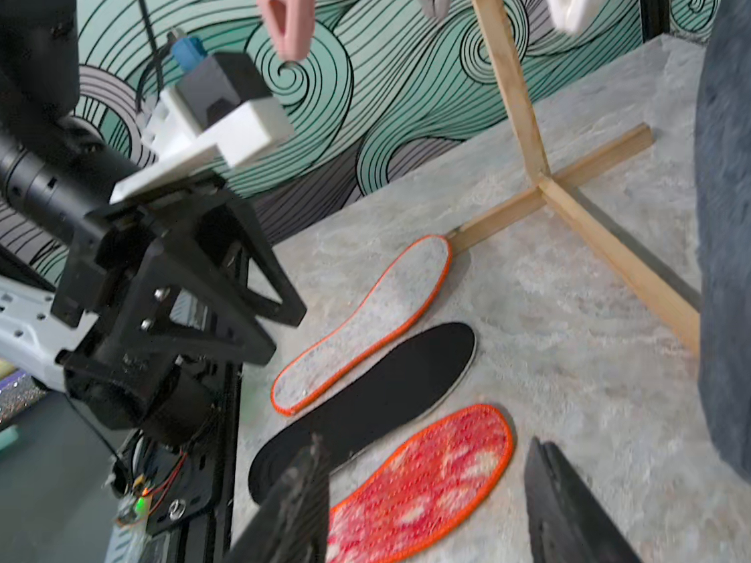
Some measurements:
How far off is the pale orange-edged insole at pixel (408, 284) from the hand's fingertips?
about 43.3 cm
